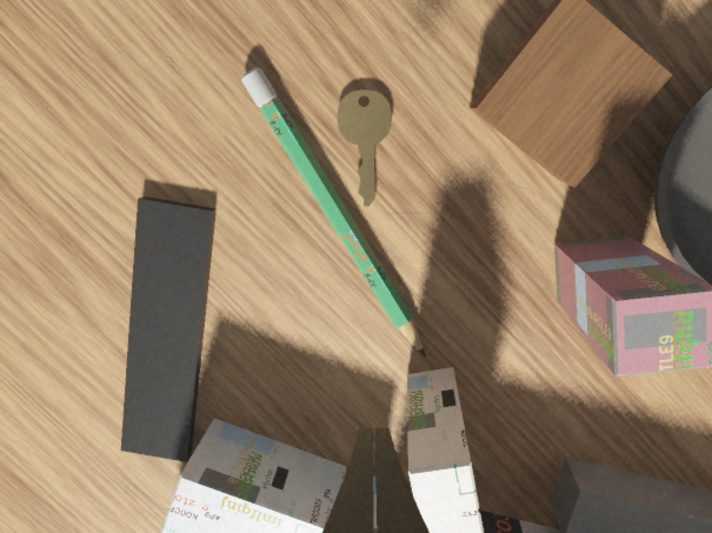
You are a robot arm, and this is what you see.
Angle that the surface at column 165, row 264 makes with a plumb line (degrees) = 90
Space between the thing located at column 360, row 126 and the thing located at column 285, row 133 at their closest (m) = 0.006
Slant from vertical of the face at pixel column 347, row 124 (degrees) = 90
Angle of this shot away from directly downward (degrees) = 16
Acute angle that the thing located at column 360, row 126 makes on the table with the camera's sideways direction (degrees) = 88
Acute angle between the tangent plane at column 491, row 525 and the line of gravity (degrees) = 0
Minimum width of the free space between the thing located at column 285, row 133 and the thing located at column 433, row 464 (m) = 0.008
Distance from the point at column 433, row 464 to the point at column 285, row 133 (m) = 0.126
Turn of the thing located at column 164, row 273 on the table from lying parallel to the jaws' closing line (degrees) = 80
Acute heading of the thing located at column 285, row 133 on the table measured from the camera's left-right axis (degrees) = 59
